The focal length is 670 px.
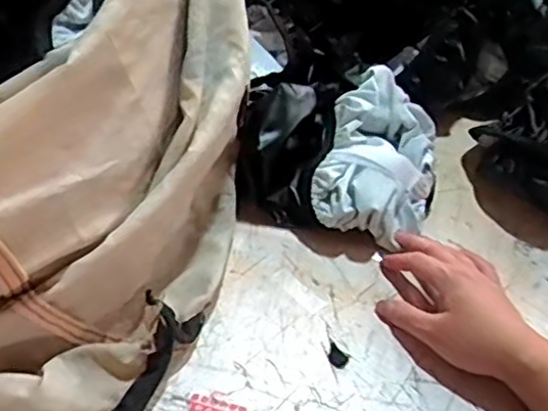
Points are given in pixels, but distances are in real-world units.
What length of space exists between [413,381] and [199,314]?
0.18 metres

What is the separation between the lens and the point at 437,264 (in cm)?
56.4

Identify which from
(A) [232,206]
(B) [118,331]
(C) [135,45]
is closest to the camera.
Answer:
(C) [135,45]

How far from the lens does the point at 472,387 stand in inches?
20.53

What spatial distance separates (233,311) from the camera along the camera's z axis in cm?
58.5

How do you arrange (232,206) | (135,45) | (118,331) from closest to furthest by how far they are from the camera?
(135,45) → (118,331) → (232,206)

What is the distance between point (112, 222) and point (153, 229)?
0.114 ft

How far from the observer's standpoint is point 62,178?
0.46 m

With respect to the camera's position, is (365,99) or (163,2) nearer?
(163,2)

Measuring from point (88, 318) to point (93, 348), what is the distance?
0.99 inches

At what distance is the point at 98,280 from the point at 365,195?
24.5cm

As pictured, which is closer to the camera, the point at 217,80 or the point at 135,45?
the point at 135,45

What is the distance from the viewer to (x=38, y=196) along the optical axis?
439 millimetres

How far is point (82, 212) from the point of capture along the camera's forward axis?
1.571 ft

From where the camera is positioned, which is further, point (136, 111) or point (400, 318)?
point (400, 318)

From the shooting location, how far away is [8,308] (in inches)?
18.78

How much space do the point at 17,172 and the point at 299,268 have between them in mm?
279

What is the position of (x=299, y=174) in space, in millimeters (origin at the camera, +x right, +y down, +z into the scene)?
(24, -30, 651)

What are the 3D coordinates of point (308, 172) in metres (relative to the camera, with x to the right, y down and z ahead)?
(0.033, -0.032, 0.640)

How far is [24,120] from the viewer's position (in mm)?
417

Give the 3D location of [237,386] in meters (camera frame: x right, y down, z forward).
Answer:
(-0.028, 0.142, 0.528)

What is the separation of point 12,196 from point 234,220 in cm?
25.6

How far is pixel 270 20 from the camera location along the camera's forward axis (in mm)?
775
